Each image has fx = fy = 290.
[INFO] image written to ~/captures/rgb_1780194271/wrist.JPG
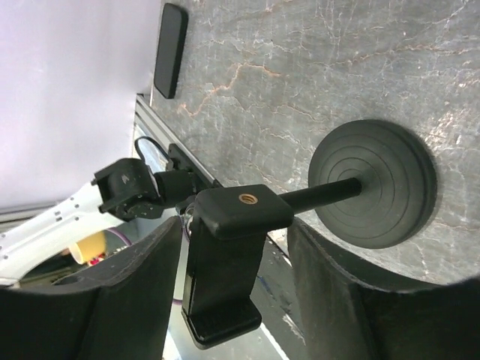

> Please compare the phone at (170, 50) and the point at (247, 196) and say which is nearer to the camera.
point at (247, 196)
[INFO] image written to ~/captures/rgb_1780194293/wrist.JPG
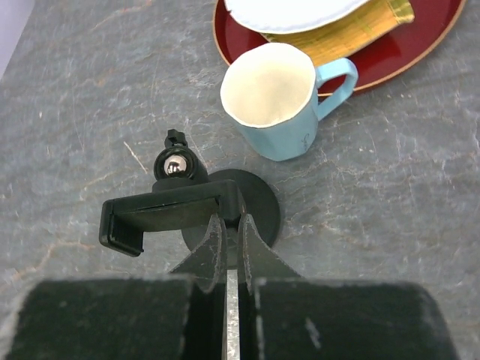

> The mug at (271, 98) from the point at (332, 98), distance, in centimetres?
8.1
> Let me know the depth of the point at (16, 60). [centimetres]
57.6
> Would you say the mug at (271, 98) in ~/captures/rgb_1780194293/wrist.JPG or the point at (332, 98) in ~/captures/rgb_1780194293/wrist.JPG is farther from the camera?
point at (332, 98) in ~/captures/rgb_1780194293/wrist.JPG
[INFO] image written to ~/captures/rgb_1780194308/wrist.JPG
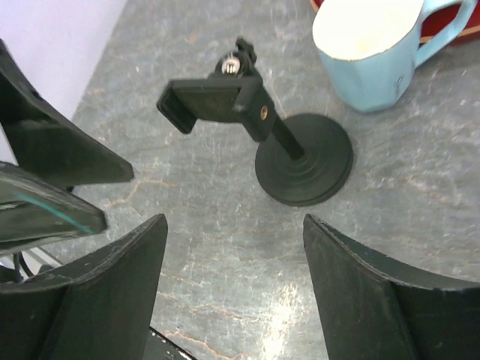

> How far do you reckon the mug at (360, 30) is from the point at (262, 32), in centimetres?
23.5
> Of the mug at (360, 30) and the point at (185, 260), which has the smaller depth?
mug at (360, 30)
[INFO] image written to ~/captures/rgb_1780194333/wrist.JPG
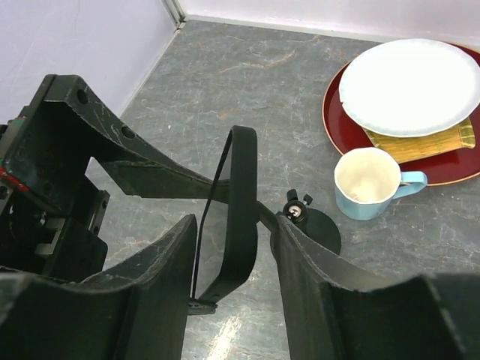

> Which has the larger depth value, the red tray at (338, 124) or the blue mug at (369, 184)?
red tray
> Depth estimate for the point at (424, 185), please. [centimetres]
38.8
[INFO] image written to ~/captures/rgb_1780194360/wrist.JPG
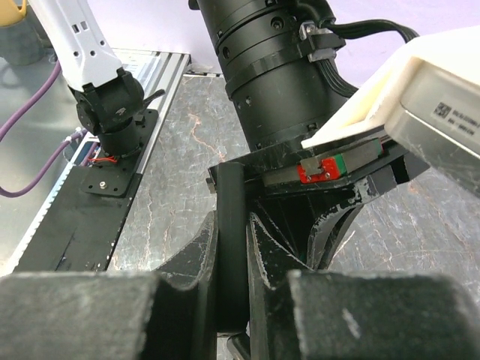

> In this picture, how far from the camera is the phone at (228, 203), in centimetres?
12.2
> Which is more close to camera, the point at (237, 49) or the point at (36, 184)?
point at (237, 49)
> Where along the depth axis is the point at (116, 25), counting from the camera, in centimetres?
65.7
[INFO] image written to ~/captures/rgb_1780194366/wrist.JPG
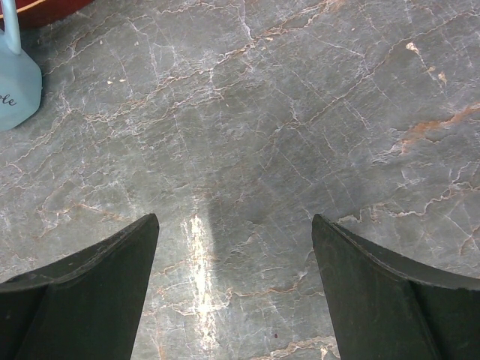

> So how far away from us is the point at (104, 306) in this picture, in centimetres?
9.0
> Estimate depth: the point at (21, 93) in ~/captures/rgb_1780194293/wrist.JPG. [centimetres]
53.8
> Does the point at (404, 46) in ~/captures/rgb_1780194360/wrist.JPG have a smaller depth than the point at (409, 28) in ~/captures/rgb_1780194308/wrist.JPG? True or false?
true
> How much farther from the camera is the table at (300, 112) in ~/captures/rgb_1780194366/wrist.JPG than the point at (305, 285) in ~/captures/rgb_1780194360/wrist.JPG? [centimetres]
14.9
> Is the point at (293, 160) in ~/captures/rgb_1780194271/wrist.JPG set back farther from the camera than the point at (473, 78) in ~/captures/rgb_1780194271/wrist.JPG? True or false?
true
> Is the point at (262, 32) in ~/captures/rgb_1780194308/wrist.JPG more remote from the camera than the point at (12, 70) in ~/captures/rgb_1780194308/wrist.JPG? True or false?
true
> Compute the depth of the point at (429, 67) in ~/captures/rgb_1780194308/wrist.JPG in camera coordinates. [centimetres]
30.8
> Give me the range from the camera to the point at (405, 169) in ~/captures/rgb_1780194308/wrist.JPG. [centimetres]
28.9
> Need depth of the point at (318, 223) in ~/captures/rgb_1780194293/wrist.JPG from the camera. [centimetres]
31.0
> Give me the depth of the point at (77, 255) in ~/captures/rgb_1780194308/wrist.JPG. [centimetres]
47.9
